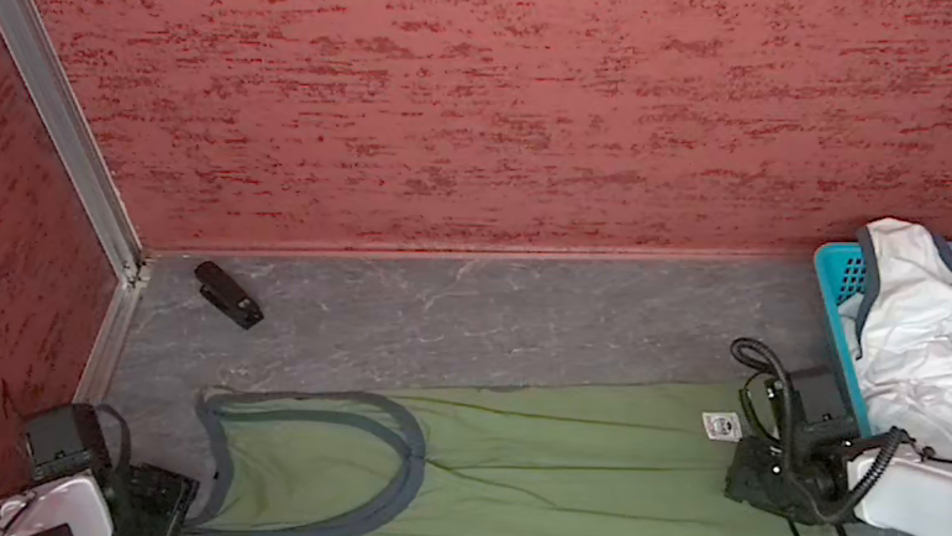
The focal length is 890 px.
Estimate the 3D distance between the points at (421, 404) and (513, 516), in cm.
18.0
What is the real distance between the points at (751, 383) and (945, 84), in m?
0.505
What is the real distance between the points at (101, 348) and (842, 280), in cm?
97.5
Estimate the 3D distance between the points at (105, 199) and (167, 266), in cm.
11.8
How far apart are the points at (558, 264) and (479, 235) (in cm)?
11.9
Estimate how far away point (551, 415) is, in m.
1.075
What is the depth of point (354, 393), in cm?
108.5
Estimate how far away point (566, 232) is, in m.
1.245
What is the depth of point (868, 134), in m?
1.118
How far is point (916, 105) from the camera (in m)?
1.092
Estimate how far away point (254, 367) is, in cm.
111.9
